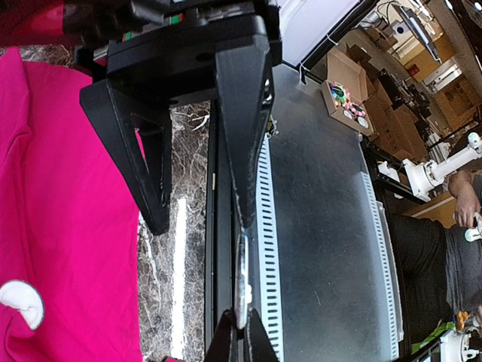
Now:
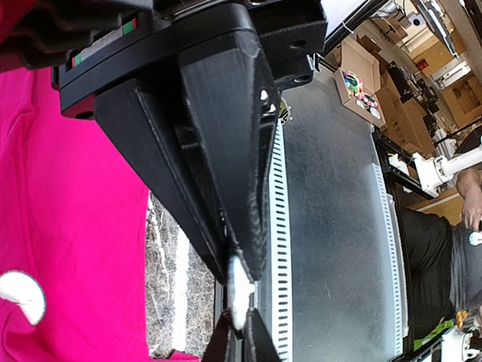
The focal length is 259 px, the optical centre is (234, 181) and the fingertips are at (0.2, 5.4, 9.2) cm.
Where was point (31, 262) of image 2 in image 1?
[30, 274]
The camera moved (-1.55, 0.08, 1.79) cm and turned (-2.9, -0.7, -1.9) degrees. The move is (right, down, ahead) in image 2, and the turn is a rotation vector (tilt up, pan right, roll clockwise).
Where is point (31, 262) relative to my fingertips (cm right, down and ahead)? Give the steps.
Match in image 1: (30, 274)
Lens distortion: too large to triangulate
Depth: about 19.9 cm
Right of the camera: about -20.9 cm
Down from the camera: about 8.2 cm
Offset = (right, down, depth) - fingertips = (-20.9, 8.2, 19.9) - (0.2, 5.4, 9.2) = (-21.1, 2.8, 10.7) cm
Between the fingers? no
